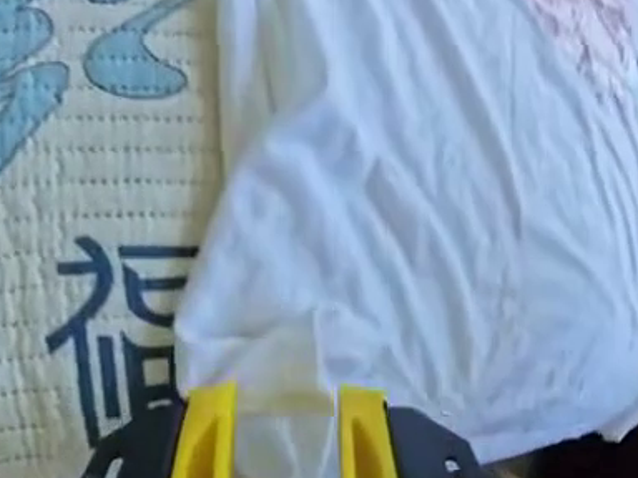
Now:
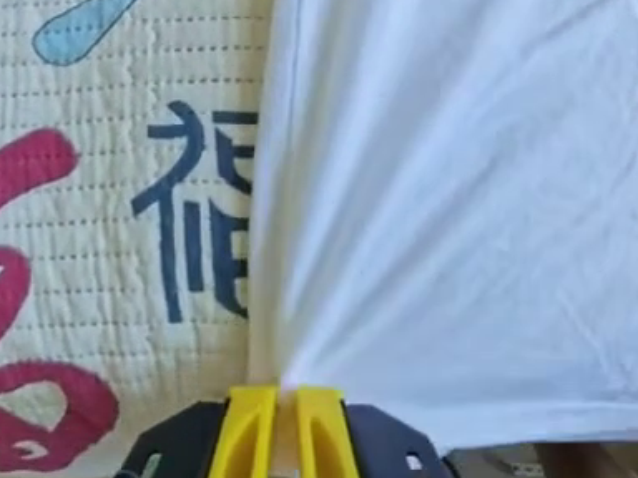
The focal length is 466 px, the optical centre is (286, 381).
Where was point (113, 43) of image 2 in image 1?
[17, 173]
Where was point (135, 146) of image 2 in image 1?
[45, 282]
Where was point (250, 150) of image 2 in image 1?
[155, 282]
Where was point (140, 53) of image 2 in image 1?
[44, 185]
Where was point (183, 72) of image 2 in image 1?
[88, 205]
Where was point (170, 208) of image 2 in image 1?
[85, 343]
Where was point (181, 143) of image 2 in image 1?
[91, 279]
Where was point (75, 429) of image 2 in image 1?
out of view
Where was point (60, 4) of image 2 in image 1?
out of view
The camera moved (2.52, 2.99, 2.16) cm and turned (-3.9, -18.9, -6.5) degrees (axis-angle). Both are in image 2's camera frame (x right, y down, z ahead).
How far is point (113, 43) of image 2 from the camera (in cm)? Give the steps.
In image 1: (17, 173)
Lens distortion: too large to triangulate
Estimated depth ≈ 13.6 cm
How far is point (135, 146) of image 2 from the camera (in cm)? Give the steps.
In image 1: (45, 282)
Lens distortion: too large to triangulate
Estimated depth ≈ 14.8 cm
